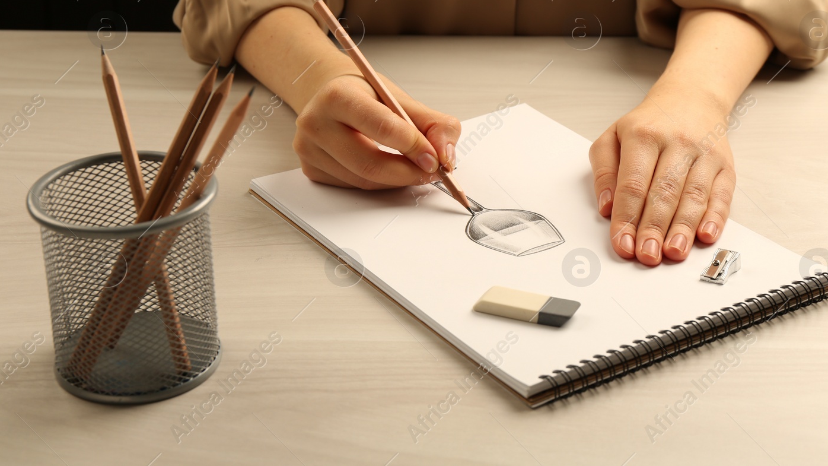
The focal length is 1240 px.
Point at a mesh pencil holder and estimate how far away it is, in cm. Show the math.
Position in the image: (124, 285)
Edge pixels: (88, 157), (159, 399)
Size in pixels = √((159 - 88)² + (399 - 157)²) = 252 px
Physical size ≈ 12.3 cm
Distance = focal length · physical size / size in pixels = 1240 · 12.3 / 252 = 60.5 cm
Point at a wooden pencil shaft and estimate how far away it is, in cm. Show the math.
Position in the image: (138, 205)
Edge pixels: (104, 51), (183, 370)
Size in pixels = √((183 - 104)² + (370 - 51)²) = 329 px
Physical size ≈ 16.0 cm
Distance = focal length · physical size / size in pixels = 1240 · 16.0 / 329 = 60.3 cm
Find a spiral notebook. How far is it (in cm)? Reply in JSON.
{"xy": [540, 261], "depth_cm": 70.6}
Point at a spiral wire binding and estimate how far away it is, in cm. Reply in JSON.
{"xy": [685, 341], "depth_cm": 64.5}
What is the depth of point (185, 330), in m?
0.618
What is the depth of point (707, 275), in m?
0.688
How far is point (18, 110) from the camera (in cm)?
91.5
